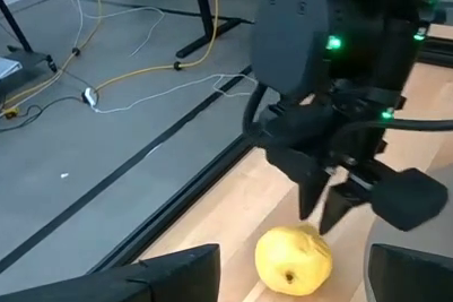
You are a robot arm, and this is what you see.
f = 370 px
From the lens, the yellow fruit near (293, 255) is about 15.3 inches away.
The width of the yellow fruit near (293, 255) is 3.3 inches.
